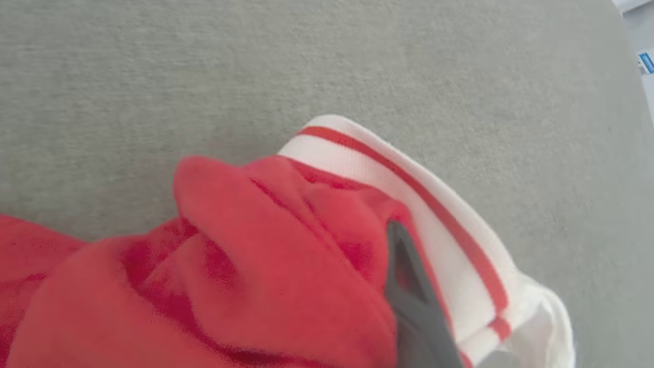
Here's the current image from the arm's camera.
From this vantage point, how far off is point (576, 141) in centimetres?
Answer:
36.4
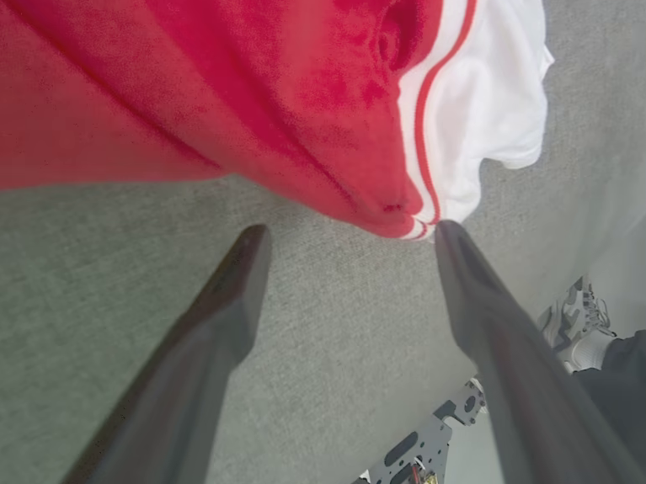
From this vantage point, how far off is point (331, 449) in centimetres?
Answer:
19.5
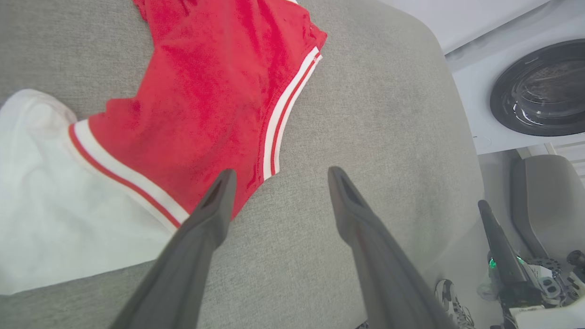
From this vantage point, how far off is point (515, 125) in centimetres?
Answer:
117.3
